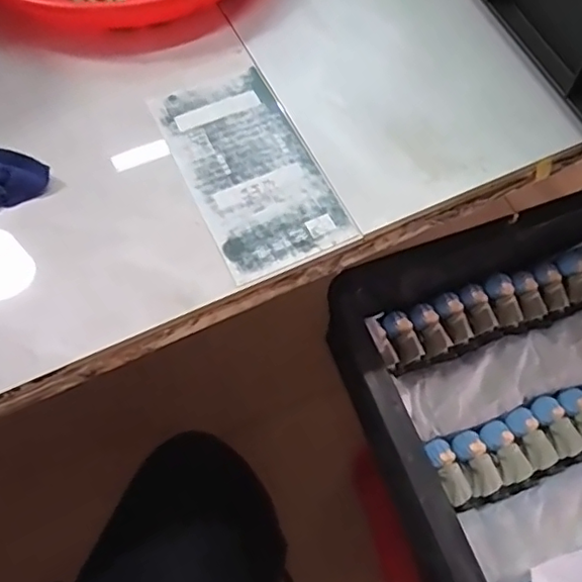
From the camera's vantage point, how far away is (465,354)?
21.02 inches

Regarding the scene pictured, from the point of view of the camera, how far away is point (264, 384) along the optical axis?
3.403 feet

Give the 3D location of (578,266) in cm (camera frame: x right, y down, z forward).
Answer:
(29.3, -2.5, 56.6)

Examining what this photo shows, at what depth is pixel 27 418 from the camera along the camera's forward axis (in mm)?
932

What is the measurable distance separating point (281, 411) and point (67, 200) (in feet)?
2.367

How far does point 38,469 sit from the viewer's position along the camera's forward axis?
95.5 centimetres

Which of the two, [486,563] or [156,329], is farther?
[486,563]

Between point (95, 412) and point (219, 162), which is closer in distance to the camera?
point (219, 162)

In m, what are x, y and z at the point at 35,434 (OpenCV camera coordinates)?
(-0.390, 0.222, 0.944)

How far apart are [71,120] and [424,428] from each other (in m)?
0.364

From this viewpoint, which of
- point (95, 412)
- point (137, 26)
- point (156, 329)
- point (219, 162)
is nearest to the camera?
point (156, 329)

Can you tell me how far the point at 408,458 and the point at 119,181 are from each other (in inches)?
10.97

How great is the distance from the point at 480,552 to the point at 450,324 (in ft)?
0.649

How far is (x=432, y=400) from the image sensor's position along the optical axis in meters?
0.500

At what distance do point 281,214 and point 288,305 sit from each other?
2.102 feet

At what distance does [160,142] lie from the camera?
15.20 inches

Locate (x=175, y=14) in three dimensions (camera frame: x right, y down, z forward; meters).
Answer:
(-0.080, -0.196, 0.419)

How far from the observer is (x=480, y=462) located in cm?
48.8

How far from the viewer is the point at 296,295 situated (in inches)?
38.71

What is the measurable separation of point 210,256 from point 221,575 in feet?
0.842

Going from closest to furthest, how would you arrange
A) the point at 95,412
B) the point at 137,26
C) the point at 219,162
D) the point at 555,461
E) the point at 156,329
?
the point at 156,329 < the point at 219,162 < the point at 137,26 < the point at 555,461 < the point at 95,412

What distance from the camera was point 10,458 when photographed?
937 mm

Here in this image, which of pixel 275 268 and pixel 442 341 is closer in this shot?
pixel 275 268
